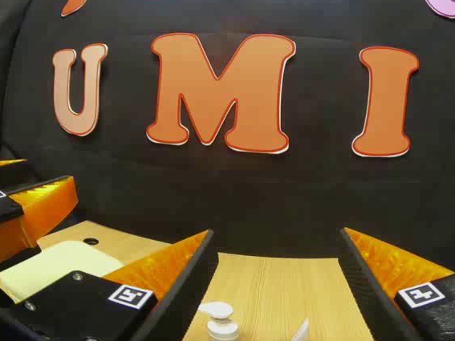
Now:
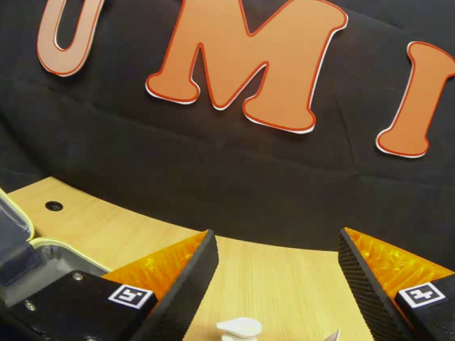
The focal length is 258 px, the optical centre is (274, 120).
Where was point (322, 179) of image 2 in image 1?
[312, 190]
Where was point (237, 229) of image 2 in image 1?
[248, 245]
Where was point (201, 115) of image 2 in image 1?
[195, 151]
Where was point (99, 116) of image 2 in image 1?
[115, 164]
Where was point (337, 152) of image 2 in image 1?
[317, 164]
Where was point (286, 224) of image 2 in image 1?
[292, 236]
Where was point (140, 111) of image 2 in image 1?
[147, 156]
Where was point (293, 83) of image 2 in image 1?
[261, 111]
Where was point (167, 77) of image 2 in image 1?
[161, 125]
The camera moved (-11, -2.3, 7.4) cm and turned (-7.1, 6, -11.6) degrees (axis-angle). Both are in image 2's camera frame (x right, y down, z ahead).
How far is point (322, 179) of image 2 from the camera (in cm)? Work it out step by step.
Match in image 1: (312, 190)
Lens distortion: too large to triangulate
Depth: about 54.0 cm
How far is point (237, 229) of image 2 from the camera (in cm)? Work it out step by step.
Match in image 1: (248, 245)
Lens distortion: too large to triangulate
Depth: about 59.2 cm
